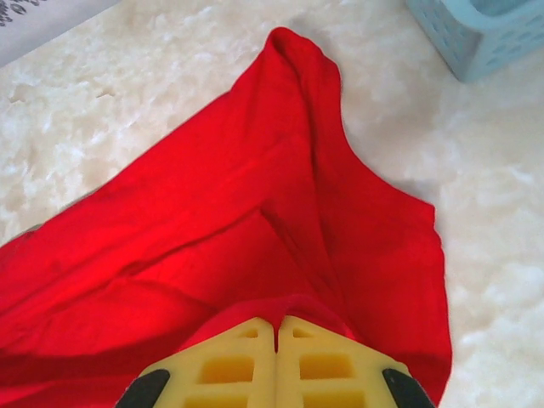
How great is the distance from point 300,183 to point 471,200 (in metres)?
0.126

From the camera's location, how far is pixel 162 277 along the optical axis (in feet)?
1.002

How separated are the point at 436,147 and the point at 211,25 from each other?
0.255m

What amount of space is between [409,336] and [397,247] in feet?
0.202

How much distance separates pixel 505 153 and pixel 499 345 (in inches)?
5.21

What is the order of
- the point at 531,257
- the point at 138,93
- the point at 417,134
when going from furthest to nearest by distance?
the point at 138,93, the point at 417,134, the point at 531,257

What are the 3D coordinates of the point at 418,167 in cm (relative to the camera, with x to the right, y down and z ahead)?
(11.2, -3.1, 25.5)

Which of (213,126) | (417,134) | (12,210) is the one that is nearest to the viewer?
(417,134)

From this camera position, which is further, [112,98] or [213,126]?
[112,98]

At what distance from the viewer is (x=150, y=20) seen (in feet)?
1.237

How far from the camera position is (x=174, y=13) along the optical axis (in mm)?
366

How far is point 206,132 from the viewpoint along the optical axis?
316mm

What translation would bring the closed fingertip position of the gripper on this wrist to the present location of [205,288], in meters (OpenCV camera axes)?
(-0.059, 0.035, 0.198)

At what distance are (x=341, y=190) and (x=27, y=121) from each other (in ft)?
1.364

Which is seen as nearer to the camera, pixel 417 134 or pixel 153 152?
pixel 417 134

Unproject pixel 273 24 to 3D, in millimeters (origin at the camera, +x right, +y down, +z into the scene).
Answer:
(1, -177, 320)

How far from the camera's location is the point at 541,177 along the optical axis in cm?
22.7

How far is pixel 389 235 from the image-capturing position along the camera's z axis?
246 millimetres

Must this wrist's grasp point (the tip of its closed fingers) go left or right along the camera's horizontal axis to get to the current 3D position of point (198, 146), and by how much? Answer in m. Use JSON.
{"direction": "left", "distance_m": 0.071}

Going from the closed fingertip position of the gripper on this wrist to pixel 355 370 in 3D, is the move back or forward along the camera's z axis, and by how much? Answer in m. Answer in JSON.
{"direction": "back", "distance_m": 0.029}

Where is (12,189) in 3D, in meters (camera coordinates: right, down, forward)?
(-0.327, -0.023, 0.416)

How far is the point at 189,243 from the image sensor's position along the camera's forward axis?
30.2cm

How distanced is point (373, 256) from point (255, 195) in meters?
0.108

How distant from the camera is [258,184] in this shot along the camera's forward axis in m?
0.287

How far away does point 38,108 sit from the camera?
0.422 m

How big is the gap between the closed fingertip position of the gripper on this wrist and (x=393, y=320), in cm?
17.2

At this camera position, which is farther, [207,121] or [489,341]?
[207,121]
